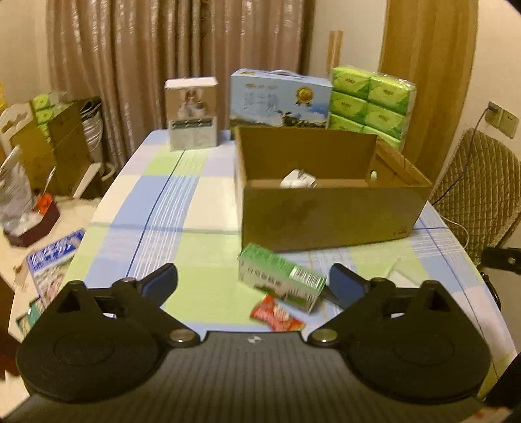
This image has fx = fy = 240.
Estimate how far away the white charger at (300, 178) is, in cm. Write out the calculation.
Physical size ≈ 7.2 cm
Edge pixels: (283, 178), (316, 178)
Size in the image = 316 − 283 = 33 px
Distance from the camera = focal length × physical size / size in the image = 240 × 7.2 / 33 = 52.4 cm
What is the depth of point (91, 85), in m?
1.233
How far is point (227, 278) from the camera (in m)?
0.346
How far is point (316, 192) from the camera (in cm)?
31.5
